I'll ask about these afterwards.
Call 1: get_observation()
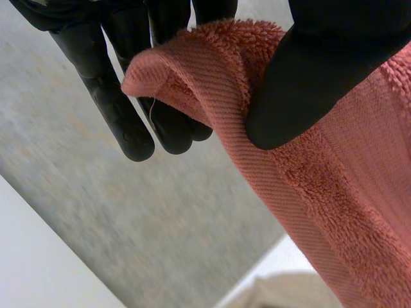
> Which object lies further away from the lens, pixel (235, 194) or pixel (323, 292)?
Pixel (235, 194) sits farther back.
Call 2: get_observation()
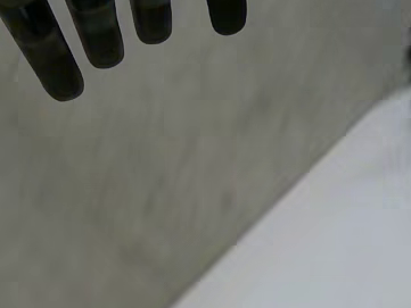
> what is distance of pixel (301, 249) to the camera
Close to 57.5 cm.
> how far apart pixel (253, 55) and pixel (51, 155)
Estimated: 40.0 cm.
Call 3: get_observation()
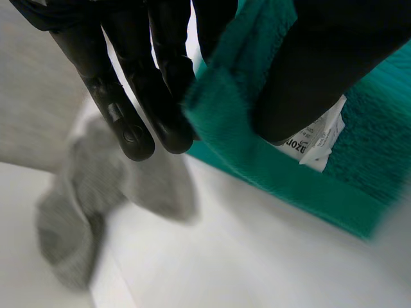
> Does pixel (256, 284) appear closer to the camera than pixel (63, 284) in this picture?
yes
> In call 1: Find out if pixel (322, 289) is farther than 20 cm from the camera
yes
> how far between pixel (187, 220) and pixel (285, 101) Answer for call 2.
They're about 30.1 cm apart.
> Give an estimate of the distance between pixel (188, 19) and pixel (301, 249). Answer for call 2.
Looks like 44.3 cm.
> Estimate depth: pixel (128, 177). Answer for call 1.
About 66.5 cm.
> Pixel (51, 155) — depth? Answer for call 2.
Maybe 66.0 cm.
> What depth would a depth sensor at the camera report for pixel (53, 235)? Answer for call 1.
Maybe 62.5 cm.
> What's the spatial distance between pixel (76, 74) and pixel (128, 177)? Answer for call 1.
31.1 cm or so.
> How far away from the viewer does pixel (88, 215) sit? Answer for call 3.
Its depth is about 33.4 cm.
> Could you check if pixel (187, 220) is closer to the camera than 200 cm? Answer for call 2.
yes
